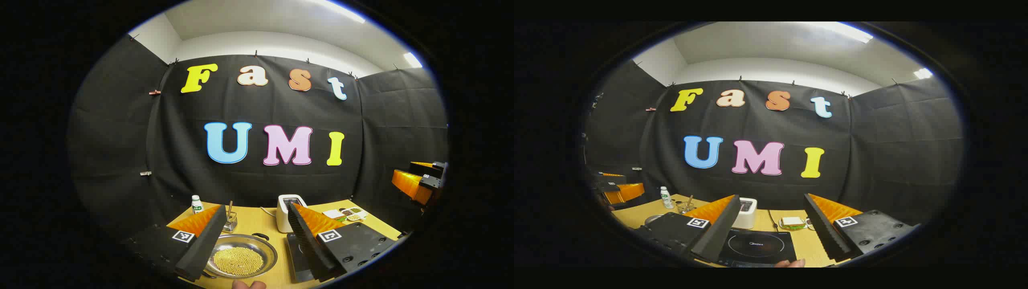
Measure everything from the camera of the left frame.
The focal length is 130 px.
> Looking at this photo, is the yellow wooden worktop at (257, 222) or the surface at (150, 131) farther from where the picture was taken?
the surface at (150, 131)
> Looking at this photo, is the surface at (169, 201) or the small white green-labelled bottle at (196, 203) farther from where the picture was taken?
the surface at (169, 201)
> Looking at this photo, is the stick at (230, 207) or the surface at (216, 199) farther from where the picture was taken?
the surface at (216, 199)
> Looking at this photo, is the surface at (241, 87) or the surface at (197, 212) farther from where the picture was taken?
the surface at (241, 87)
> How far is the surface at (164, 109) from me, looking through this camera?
0.841 metres
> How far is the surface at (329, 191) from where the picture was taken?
0.947 metres
